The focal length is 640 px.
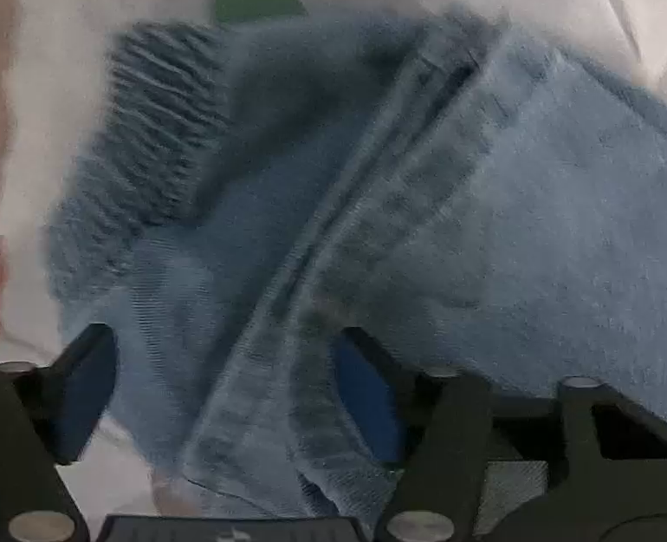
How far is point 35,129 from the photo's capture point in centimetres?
34.6

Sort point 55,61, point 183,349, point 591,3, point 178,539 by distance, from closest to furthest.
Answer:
point 178,539 < point 591,3 < point 183,349 < point 55,61

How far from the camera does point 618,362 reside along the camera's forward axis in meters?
0.204

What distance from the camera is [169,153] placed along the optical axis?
0.727ft

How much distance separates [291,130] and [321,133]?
0.41 inches

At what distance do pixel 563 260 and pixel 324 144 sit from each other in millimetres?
87

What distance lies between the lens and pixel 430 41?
184 millimetres

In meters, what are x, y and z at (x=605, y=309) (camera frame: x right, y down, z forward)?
(0.091, 0.014, 0.202)

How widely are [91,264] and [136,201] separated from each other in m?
0.035

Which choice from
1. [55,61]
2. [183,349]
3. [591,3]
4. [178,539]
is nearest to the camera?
[178,539]

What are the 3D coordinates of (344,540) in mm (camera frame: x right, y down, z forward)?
(2, 28, 63)

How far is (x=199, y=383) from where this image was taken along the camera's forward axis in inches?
9.10

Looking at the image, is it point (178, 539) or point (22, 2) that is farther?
point (22, 2)

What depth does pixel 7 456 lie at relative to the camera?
2.63 inches

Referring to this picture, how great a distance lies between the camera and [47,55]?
328 mm

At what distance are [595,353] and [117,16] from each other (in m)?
0.270

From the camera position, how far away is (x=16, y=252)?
0.375 meters

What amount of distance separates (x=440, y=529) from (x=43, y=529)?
0.133 feet

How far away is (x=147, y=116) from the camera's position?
0.219m

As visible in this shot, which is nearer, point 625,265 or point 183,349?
point 625,265

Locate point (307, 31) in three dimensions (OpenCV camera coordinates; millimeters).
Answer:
(-7, -75, 194)

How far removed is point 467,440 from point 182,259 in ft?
0.549

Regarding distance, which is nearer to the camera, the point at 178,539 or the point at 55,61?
the point at 178,539
